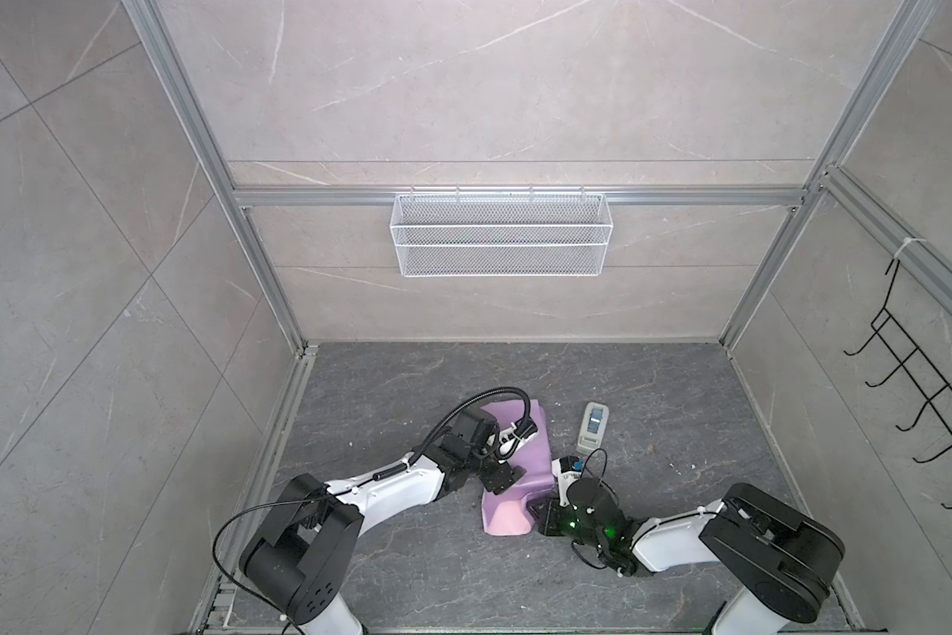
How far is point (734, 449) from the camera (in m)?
1.026
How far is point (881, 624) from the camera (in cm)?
80.2
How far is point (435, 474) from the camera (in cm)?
62.6
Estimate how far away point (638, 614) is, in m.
0.806
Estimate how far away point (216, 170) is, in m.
0.875
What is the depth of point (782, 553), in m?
0.482
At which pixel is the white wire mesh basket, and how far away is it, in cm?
(571, 239), 90.1 cm
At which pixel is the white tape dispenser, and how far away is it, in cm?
(592, 428), 100.9 cm
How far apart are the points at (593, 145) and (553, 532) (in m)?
0.734
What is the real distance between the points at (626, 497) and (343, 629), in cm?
59.4
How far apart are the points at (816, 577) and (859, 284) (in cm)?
66.3
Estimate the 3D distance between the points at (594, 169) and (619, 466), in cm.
62.5
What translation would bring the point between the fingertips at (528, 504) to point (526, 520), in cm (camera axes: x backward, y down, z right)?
1.0, 2.9, -0.6
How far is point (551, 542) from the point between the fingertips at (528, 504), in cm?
8.5
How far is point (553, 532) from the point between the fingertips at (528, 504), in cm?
10.6
